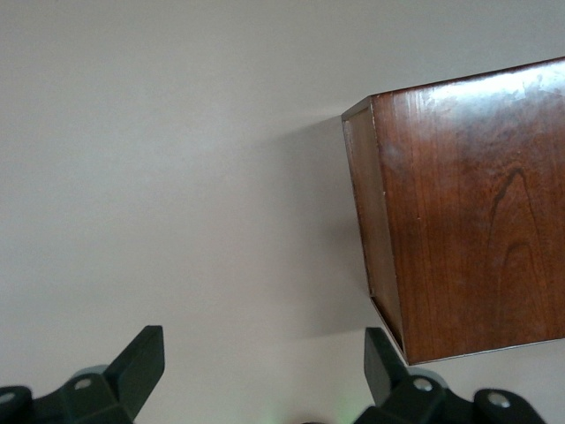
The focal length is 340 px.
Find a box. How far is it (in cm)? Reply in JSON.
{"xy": [477, 221], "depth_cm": 40.9}
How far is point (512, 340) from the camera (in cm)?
43.6
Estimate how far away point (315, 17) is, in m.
0.56
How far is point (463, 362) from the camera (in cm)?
67.3
